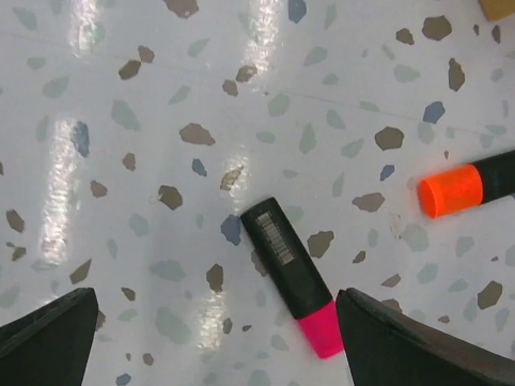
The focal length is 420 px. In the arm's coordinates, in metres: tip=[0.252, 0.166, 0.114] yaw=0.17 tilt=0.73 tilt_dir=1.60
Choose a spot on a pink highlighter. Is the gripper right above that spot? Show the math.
Pink highlighter: pixel (284, 257)
Spot straight below the gripper: (193, 250)
Offset right in the image ≈ 0.053 m
Offset up in the image ≈ -0.003 m
Image right, in the arm's axes = (cos(yaw), sin(yaw)) = (cos(0.17), sin(0.17)) = (0.986, 0.169)
Image up, in the arm's axes = (-sin(yaw), cos(yaw)) = (-0.169, 0.986)
Move = offset right × image right + offset up × image up = 0.053 × (0.986, 0.169) + (-0.003) × (-0.169, 0.986) = (0.053, 0.006) m
Target = tip + move = (0.252, 0.166) + (0.053, 0.006) = (0.305, 0.172) m
Distance to move = √(0.053² + 0.006²) = 0.053 m
Lined up (within 0.02 m)? 0.053 ≥ 0.02, so no
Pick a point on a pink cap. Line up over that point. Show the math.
Pink cap: pixel (320, 326)
Spot straight below the gripper: (193, 250)
Offset right in the image ≈ 0.076 m
Offset up in the image ≈ -0.047 m
Image right, in the arm's axes = (cos(yaw), sin(yaw)) = (cos(0.17), sin(0.17)) = (0.986, 0.169)
Image up, in the arm's axes = (-sin(yaw), cos(yaw)) = (-0.169, 0.986)
Move = offset right × image right + offset up × image up = 0.076 × (0.986, 0.169) + (-0.047) × (-0.169, 0.986) = (0.083, -0.033) m
Target = tip + move = (0.252, 0.166) + (0.083, -0.033) = (0.335, 0.133) m
Distance to move = √(0.083² + (-0.033)²) = 0.089 m
Already lined up (within 0.02 m)? 0.089 ≥ 0.02, so no
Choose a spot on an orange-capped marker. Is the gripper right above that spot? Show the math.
Orange-capped marker: pixel (477, 183)
Spot straight below the gripper: (193, 250)
Offset right in the image ≈ 0.172 m
Offset up in the image ≈ 0.040 m
Image right, in the arm's axes = (cos(yaw), sin(yaw)) = (cos(0.17), sin(0.17)) = (0.986, 0.169)
Image up, in the arm's axes = (-sin(yaw), cos(yaw)) = (-0.169, 0.986)
Move = offset right × image right + offset up × image up = 0.172 × (0.986, 0.169) + 0.040 × (-0.169, 0.986) = (0.163, 0.069) m
Target = tip + move = (0.252, 0.166) + (0.163, 0.069) = (0.415, 0.235) m
Distance to move = √(0.163² + 0.069²) = 0.177 m
Lined up (within 0.02 m)? 0.177 ≥ 0.02, so no
